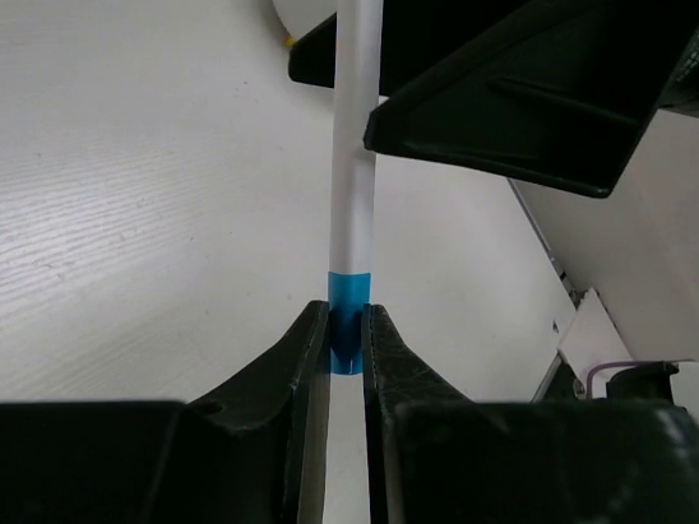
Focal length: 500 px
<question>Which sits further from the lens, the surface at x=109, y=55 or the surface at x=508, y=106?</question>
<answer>That's the surface at x=109, y=55.</answer>
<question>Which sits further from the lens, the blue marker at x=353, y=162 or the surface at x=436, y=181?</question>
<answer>That's the surface at x=436, y=181.</answer>
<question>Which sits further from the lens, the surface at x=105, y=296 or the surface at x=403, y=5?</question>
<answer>That's the surface at x=105, y=296.</answer>
